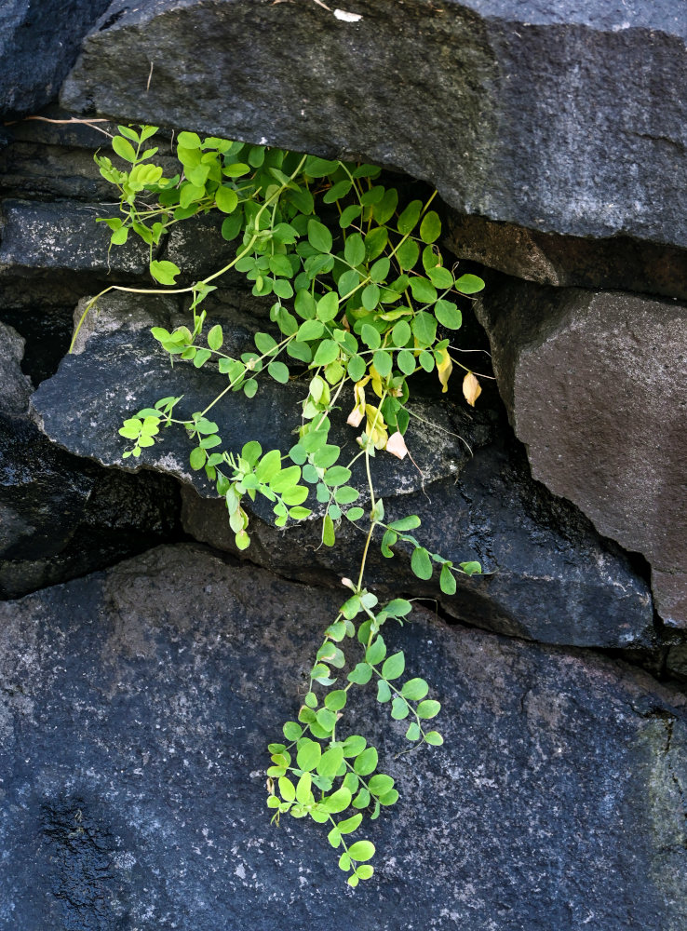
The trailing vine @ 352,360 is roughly 24.2 centimeters across.
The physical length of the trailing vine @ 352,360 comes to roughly 50.0 centimeters.
